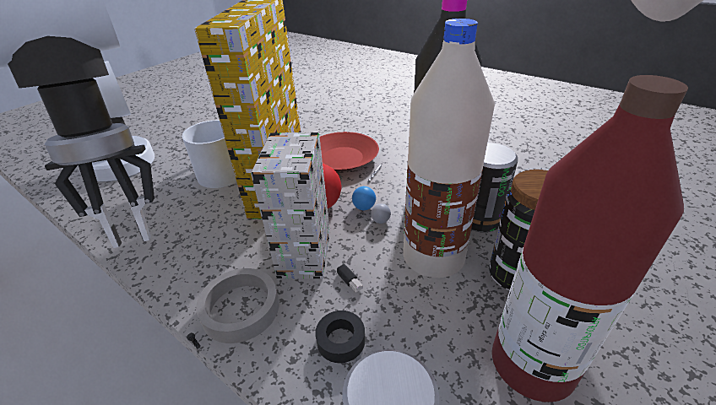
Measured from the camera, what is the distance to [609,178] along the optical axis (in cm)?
25.0

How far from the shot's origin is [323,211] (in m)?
0.535

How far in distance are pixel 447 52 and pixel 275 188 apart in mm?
230

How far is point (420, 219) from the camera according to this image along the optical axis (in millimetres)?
474

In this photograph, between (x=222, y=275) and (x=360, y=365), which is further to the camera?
(x=222, y=275)

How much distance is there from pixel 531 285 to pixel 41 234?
189.0cm

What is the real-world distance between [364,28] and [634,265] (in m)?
1.274

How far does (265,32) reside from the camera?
1.769ft

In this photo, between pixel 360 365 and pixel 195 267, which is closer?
pixel 360 365

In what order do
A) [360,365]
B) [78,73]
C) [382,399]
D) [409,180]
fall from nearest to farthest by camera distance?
[382,399]
[360,365]
[78,73]
[409,180]

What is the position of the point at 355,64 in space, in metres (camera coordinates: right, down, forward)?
(-0.007, -0.437, 1.227)

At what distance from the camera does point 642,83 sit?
23.5 centimetres

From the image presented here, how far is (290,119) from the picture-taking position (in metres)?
0.671

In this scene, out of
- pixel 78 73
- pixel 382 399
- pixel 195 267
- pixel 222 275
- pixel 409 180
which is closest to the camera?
pixel 382 399

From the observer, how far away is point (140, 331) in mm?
1185

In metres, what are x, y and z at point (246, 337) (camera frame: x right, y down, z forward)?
(-0.131, 0.159, 0.454)

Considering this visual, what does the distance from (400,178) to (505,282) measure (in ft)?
0.941

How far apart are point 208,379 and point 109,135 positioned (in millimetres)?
883

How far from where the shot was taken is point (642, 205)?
0.803 ft

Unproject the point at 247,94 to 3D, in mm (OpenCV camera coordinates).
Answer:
(-143, -139, 501)

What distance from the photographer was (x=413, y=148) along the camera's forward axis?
432mm

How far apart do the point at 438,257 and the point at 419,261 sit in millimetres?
29
